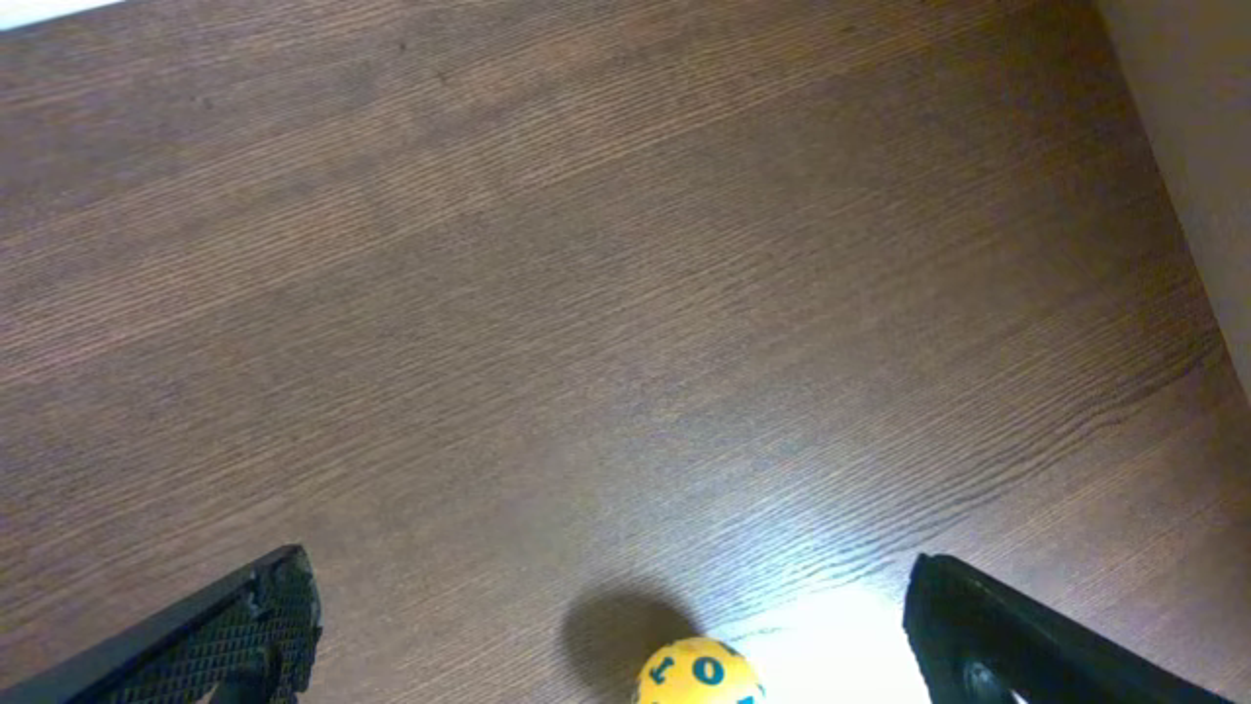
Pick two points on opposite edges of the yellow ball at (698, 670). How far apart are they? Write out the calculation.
Actual size: about 5.0 cm
Edges: (644, 670), (751, 670)
Apparent size = 751 - 644 = 107 px
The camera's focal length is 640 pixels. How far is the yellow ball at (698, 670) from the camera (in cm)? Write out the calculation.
Depth = focal length * actual size / apparent size = 640 * 5.0 / 107 = 29.9 cm
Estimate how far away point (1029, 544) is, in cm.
39.3
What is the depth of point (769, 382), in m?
0.358
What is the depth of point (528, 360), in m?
0.328
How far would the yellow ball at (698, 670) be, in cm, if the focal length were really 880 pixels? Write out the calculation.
Depth = focal length * actual size / apparent size = 880 * 5.0 / 107 = 41.1 cm
